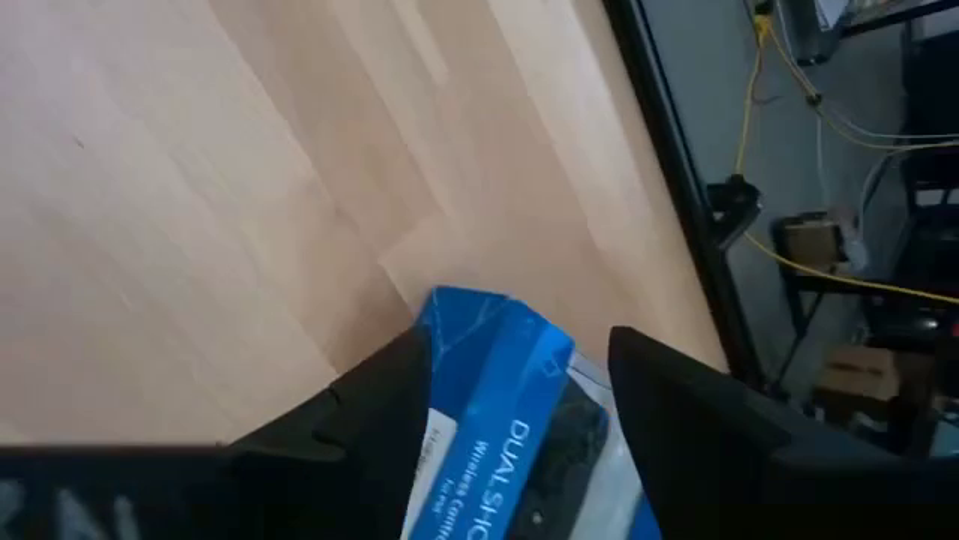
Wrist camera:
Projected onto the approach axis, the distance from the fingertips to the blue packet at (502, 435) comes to 7 centimetres.
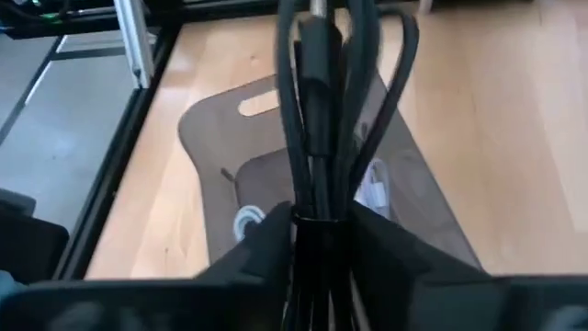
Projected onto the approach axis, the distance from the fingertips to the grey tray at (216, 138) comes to 13 centimetres.
